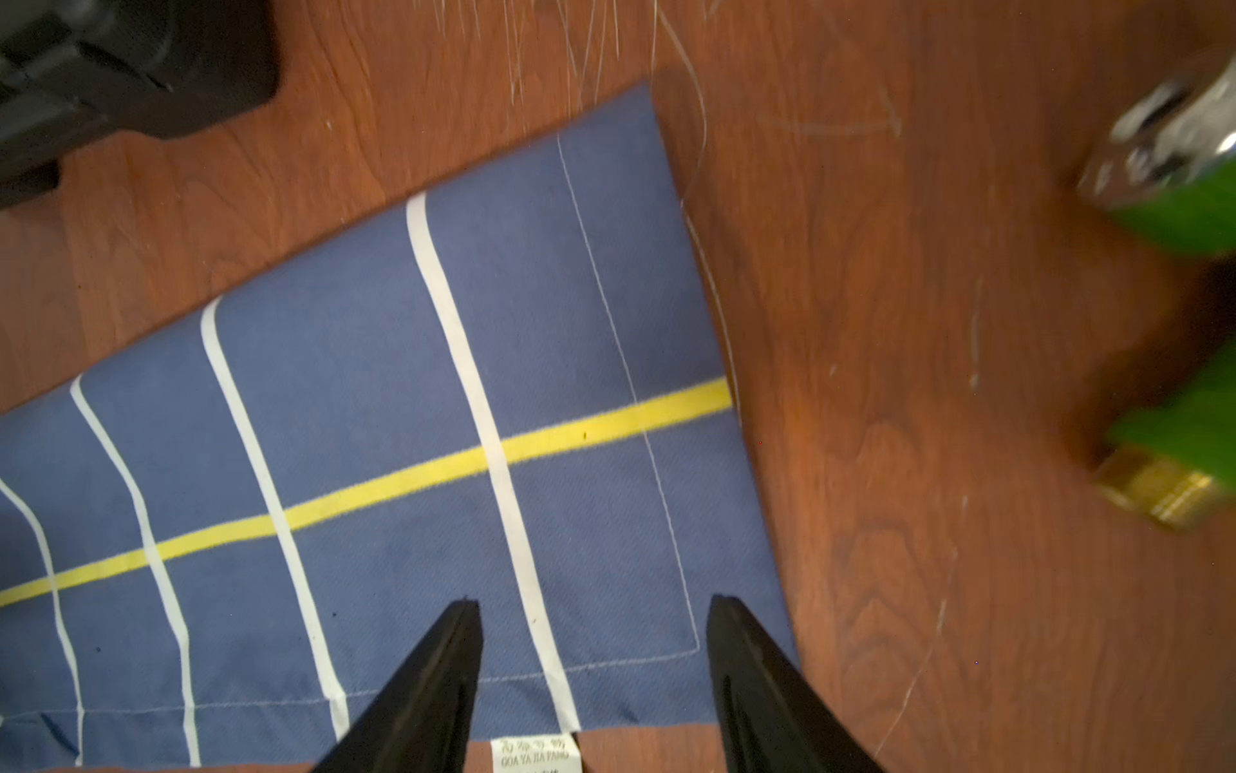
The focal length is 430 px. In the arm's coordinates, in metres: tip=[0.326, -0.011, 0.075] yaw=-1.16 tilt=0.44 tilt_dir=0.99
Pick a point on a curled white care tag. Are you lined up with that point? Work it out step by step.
Curled white care tag: at (512, 750)
Going straight down, the gripper lands at: (649, 510)
Offset right in the image ~ -0.057 m
Offset up in the image ~ -0.106 m
Image right, in the arm's axes = (cos(yaw), sin(yaw)) = (cos(-1.16), sin(-1.16)) = (0.399, -0.917)
Image up, in the arm's axes = (-sin(yaw), cos(yaw)) = (0.917, 0.399)
Move = offset right * image right + offset up * image up = -0.057 * (0.399, -0.917) + (-0.106) * (0.917, 0.399) = (-0.120, 0.010) m
Goal = tip + move = (0.326, -0.011) + (-0.120, 0.010) = (0.206, -0.001) m
Length of the move = sqrt((-0.120)**2 + 0.010**2) = 0.120 m
Lined up (within 0.02 m)? 0.120 >= 0.02, so no
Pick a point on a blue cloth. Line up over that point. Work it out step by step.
Blue cloth: at (332, 342)
Going straight down, the gripper lands at: (649, 510)
Offset right in the image ~ -0.137 m
Offset up in the image ~ 0.056 m
Image right, in the arm's axes = (cos(yaw), sin(yaw)) = (cos(-1.16), sin(-1.16)) = (0.399, -0.917)
Image up, in the arm's axes = (-sin(yaw), cos(yaw)) = (0.917, 0.399)
Move = offset right * image right + offset up * image up = -0.137 * (0.399, -0.917) + 0.056 * (0.917, 0.399) = (-0.003, 0.148) m
Goal = tip + move = (0.326, -0.011) + (-0.003, 0.148) = (0.323, 0.137) m
Length of the move = sqrt((-0.003)**2 + 0.148**2) = 0.148 m
Lined up already (within 0.02 m)? 0.148 >= 0.02, so no
